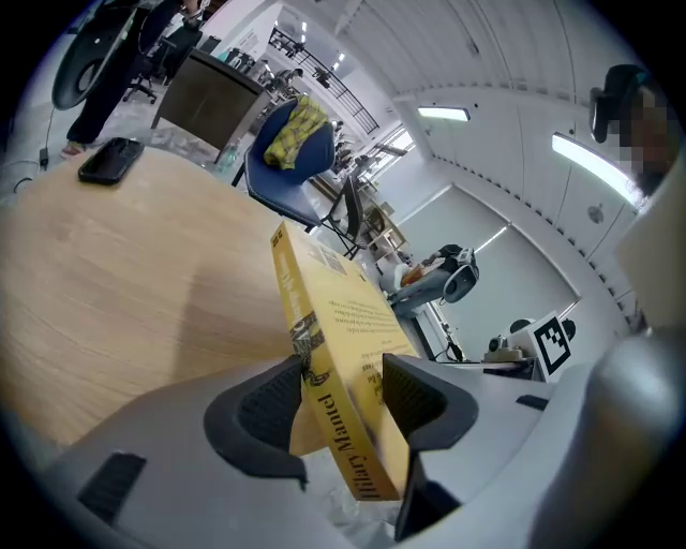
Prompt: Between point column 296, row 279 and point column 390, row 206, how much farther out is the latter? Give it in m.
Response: 3.63

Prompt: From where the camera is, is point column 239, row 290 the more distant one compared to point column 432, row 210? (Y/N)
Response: N.

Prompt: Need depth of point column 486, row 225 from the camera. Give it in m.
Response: 2.25

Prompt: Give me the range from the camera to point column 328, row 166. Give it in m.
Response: 0.82

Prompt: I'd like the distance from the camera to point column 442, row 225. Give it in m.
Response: 2.82

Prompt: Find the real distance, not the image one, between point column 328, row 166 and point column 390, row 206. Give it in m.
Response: 3.38

